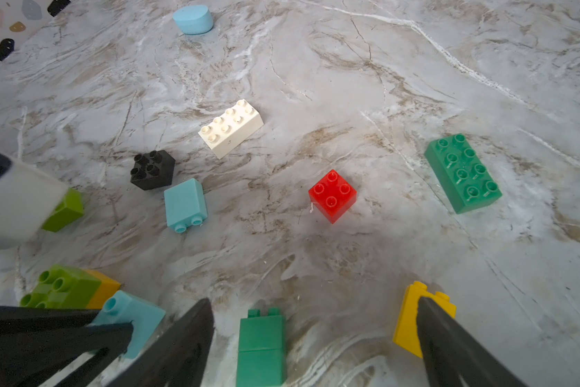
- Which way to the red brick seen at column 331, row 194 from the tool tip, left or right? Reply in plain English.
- Hmm, right.
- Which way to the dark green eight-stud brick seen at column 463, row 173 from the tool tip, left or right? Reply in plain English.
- Hmm, right.
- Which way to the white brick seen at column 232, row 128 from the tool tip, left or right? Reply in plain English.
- Hmm, left.
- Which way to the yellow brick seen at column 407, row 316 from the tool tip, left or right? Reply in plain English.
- Hmm, right.
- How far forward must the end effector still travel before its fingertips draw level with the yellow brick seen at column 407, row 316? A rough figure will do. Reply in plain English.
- The yellow brick seen at column 407, row 316 is 0.04 m ahead.
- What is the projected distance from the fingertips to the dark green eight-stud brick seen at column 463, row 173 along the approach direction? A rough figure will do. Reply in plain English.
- Around 0.12 m forward.
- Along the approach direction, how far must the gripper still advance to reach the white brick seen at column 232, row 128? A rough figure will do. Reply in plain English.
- 0.19 m in the pointing direction.
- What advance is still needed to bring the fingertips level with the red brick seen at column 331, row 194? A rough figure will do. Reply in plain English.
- Around 0.12 m forward.
